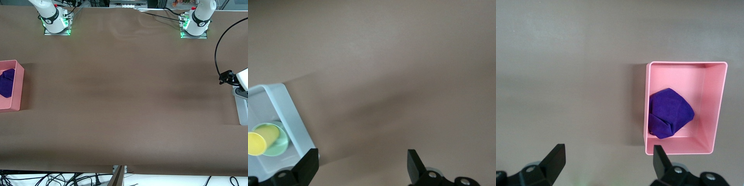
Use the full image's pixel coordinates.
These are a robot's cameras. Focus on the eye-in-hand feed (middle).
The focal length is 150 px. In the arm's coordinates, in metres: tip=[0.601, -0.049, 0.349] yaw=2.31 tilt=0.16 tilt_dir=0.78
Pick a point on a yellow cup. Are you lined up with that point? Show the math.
Yellow cup: at (256, 143)
Going straight down, the gripper lands at: (369, 86)
Offset right in the picture ≈ -0.333 m
Offset up in the picture ≈ -0.141 m
Picture right, in the arm's axes = (cos(yaw), sin(yaw)) = (cos(2.31), sin(2.31)) = (-0.674, 0.739)
Picture up, in the arm's axes = (-sin(yaw), cos(yaw)) = (-0.739, -0.674)
Move = offset right × picture right + offset up × picture up = -0.333 × (-0.674, 0.739) + (-0.141) × (-0.739, -0.674) = (0.329, -0.151) m
Target = tip + move = (0.601, -0.049) + (0.329, -0.151) = (0.930, -0.200) m
Distance to move = √(0.329² + (-0.151)²) = 0.362 m
Lined up (within 0.02 m)? 0.362 ≥ 0.02, so no
